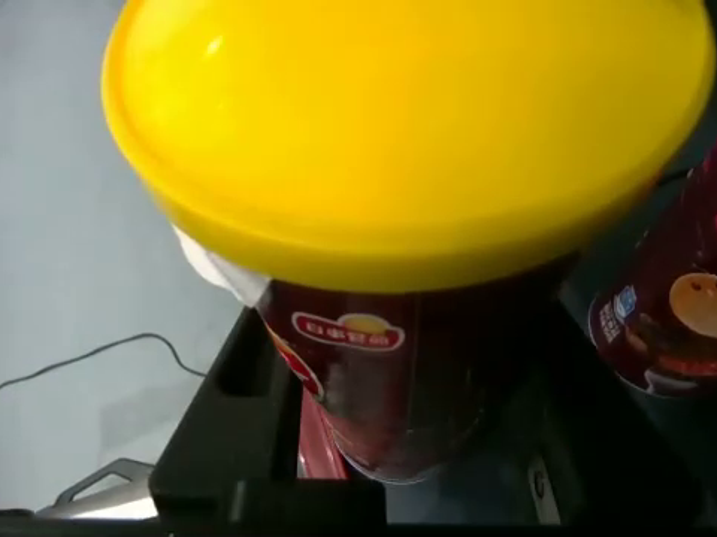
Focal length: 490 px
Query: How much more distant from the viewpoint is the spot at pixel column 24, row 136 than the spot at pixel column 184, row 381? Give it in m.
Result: Around 0.47 m deeper.
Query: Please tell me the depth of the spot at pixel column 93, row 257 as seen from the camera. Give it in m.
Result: I'd estimate 1.35 m.
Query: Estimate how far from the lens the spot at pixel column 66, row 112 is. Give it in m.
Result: That's 1.64 m.
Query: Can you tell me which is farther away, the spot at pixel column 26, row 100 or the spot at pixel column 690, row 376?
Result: The spot at pixel column 26, row 100 sits farther back.
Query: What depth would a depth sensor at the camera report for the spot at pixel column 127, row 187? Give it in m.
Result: Looks like 1.44 m.
